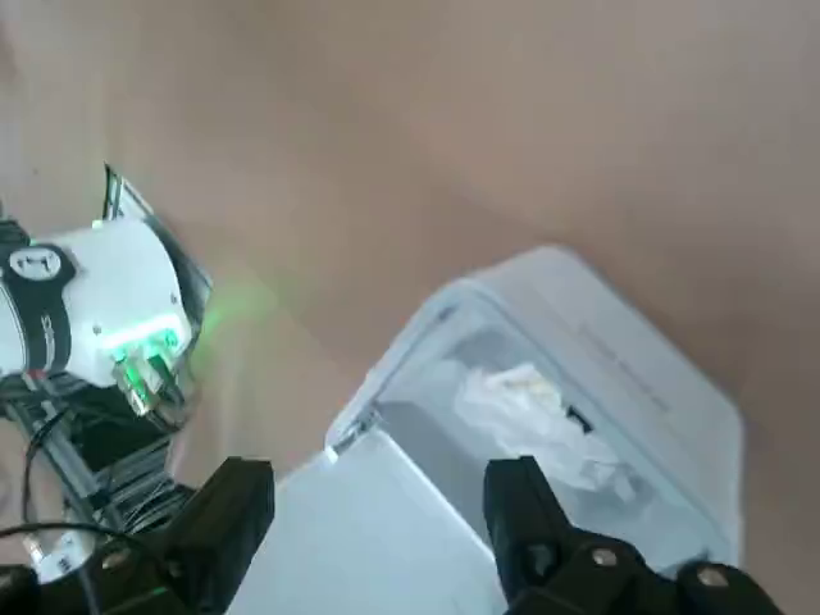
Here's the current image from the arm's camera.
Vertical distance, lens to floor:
27.9 centimeters
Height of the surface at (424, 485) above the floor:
9.2 centimeters
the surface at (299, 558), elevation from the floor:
16.6 centimeters
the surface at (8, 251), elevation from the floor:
13.3 centimeters
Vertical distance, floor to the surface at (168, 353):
2.5 centimeters
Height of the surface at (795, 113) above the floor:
0.0 centimeters
